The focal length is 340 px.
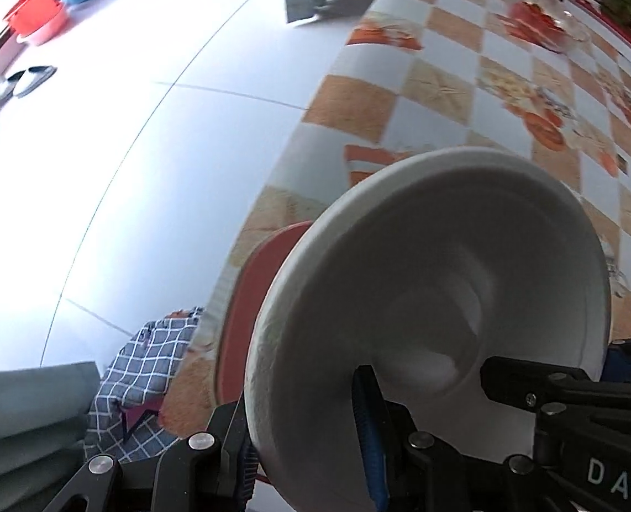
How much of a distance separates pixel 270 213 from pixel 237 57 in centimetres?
100.3

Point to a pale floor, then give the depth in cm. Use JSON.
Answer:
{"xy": [125, 108], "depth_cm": 91.6}

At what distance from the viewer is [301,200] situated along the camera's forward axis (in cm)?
23.1

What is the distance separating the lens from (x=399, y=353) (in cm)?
12.5

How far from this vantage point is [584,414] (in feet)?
0.206

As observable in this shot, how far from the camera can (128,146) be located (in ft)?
2.868

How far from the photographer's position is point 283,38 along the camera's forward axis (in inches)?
39.23

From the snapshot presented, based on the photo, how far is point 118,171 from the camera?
85.1 centimetres

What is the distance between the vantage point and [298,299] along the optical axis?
0.082 meters

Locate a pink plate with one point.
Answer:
(258, 296)

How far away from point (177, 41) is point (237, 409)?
1342mm

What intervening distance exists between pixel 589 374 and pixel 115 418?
76.8 cm

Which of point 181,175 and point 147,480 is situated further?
point 181,175

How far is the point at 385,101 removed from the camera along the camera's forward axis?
10.22 inches

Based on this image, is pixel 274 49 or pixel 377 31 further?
pixel 274 49

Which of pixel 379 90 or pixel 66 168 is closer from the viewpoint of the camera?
pixel 379 90

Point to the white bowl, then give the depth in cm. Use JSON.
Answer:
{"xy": [429, 302], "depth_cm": 12.5}

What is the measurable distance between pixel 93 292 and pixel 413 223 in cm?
90.0

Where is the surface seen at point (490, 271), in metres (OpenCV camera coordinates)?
(0.067, 0.005, 0.118)

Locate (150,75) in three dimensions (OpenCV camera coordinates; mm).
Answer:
(-558, -640, 956)
